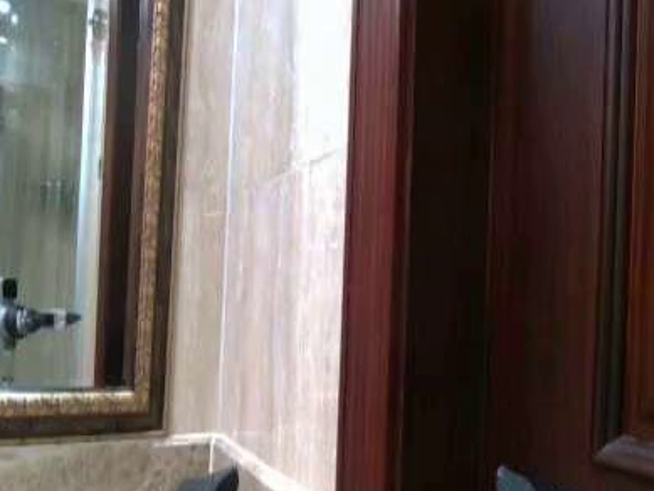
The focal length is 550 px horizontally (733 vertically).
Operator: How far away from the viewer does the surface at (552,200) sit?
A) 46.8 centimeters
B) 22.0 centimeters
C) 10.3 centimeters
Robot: A
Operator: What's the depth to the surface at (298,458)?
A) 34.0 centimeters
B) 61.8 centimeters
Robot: B
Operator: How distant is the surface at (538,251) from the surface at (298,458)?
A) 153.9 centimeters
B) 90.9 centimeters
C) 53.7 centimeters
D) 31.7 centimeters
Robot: D
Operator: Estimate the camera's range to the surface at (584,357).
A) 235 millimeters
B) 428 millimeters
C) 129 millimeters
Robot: B
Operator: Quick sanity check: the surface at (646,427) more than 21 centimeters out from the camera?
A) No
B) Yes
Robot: B
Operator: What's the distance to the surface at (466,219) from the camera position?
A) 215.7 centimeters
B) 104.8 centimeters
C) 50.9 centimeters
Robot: C
